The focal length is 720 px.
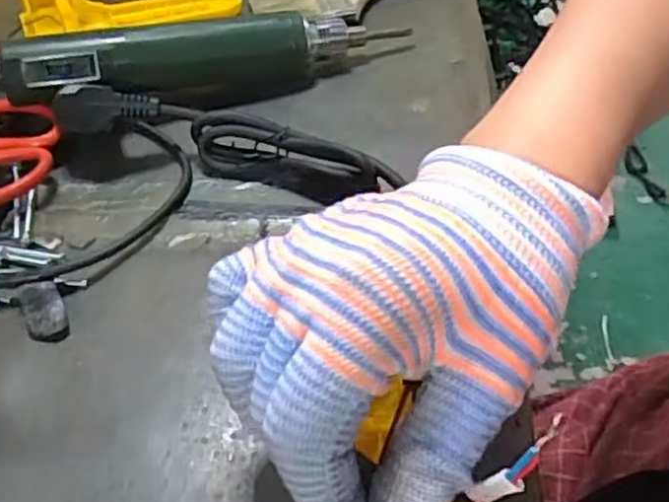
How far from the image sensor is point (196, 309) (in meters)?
0.335

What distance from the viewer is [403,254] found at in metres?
0.188

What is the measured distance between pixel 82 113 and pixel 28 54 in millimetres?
53

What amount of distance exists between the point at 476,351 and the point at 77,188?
0.285 m

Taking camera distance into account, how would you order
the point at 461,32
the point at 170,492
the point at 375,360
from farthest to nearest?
the point at 461,32 → the point at 170,492 → the point at 375,360

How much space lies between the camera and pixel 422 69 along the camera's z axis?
0.463 m

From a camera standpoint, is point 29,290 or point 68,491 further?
point 29,290

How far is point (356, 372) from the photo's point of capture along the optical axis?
0.586 feet

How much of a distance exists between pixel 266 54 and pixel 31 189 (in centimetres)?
16.1

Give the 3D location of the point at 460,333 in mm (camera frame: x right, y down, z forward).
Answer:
(32, 21, 191)

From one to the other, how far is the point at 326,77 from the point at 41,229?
0.652 feet

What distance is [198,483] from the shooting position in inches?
10.96

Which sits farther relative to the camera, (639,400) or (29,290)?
(639,400)

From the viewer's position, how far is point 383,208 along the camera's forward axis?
0.209 meters

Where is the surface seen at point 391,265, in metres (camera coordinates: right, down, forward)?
(0.014, 0.004, 0.184)

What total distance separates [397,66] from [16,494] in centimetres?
33.0

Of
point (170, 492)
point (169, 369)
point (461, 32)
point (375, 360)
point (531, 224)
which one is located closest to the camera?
point (375, 360)

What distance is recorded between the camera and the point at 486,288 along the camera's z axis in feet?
0.633

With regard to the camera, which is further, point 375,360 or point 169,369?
point 169,369

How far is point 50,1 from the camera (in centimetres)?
53.8

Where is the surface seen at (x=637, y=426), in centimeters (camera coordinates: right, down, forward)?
(15.7, 9.1, 39.2)

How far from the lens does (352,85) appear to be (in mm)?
453

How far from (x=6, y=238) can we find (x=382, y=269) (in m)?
0.266
